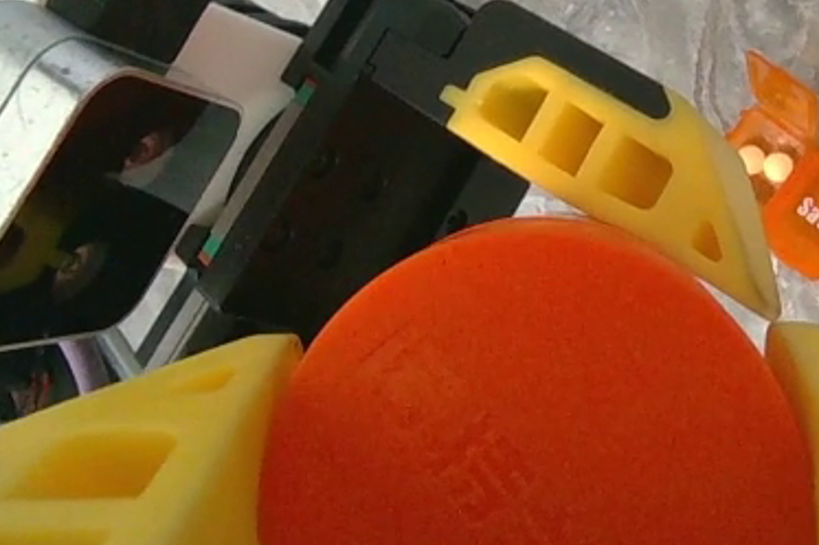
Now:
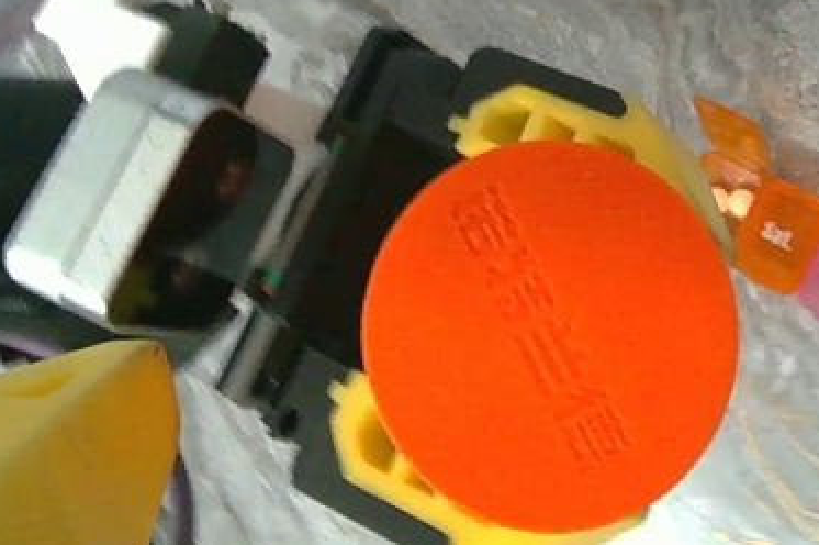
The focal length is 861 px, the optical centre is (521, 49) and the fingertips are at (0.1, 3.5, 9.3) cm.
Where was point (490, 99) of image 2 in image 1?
[498, 71]
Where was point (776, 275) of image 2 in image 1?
[805, 256]
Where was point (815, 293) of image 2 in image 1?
out of view
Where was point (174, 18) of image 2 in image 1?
out of view
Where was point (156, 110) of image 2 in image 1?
[35, 69]
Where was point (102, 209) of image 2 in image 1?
out of view
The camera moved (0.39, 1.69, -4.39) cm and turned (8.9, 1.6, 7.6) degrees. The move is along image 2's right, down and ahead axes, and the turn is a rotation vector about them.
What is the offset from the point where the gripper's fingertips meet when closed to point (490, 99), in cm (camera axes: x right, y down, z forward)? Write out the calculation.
Same point in image 1: (498, 71)
Lens distortion: small
With the camera's turn undone = (498, 71) rotated by (-8.9, -1.6, -7.6) degrees = (486, 211)
Parallax in y = 211 - 99 = 112 px
Pixels from centre = 211 - 49 = 162 px
Depth = (focal length * move down - pixels from centre * move ahead) / parallax = (861 * 1.69 - 162 * (-4.39)) / 112 = (1455.09 - (-711.18)) / 112 = 2166.27 / 112 = 19.3 cm
Right of the camera = (x - centre x) * depth / focal length = (490 - 521) * 19.3 / 861 = -0.7 cm
Down from the camera = (y - centre y) * depth / focal length = (99 - 49) * 19.3 / 861 = 1.1 cm
From the fingertips = (right, down, depth) - fingertips = (-0.7, 1.1, 19.3) - (0.1, 3.5, 9.3) = (-0.8, -2.4, 10.0) cm
Between the fingers? no
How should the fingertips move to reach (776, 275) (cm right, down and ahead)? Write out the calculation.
Same point in image 1: (805, 256)
Lens distortion: small
With the camera's turn undone = (805, 256) rotated by (-8.9, -1.6, -7.6) degrees = (826, 361)
Parallax in y = 361 - 275 = 86 px
Pixels from centre = 361 - 49 = 312 px
Depth = (focal length * move down - pixels from centre * move ahead) / parallax = (861 * 1.69 - 312 * (-4.39)) / 86 = (1455.09 - (-1369.68)) / 86 = 2824.77 / 86 = 32.8 cm
Right of the camera = (x - centre x) * depth / focal length = (776 - 521) * 32.8 / 861 = 9.7 cm
Down from the camera = (y - centre y) * depth / focal length = (275 - 49) * 32.8 / 861 = 8.6 cm
From the fingertips = (right, down, depth) - fingertips = (9.7, 8.6, 32.8) - (0.1, 3.5, 9.3) = (9.6, 5.1, 23.5) cm
Between the fingers? no
